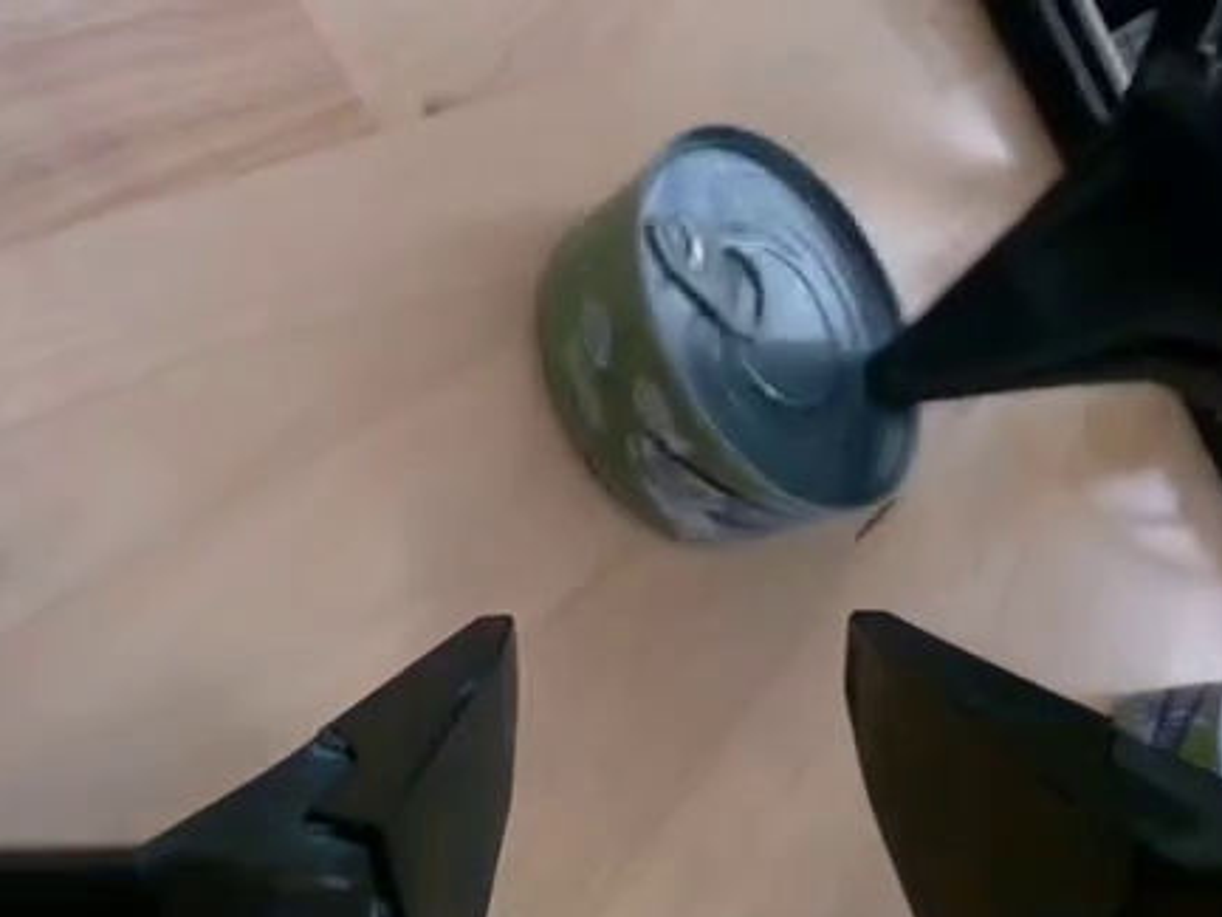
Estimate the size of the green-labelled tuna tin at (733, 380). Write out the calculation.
True size ≈ 7.8 cm
Opposite edges: (668, 149), (775, 529)
Size in pixels = √((775 - 668)² + (529 - 149)²) = 395 px
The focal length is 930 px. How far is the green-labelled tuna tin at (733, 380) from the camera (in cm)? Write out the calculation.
Distance = focal length × true size / size in pixels = 930 × 7.8 / 395 = 18.4 cm
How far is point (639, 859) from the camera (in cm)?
16.8
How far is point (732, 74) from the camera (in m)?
0.257
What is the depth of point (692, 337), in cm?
17.2
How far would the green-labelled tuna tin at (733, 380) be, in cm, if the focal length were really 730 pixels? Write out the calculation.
Distance = focal length × true size / size in pixels = 730 × 7.8 / 395 = 14.4 cm
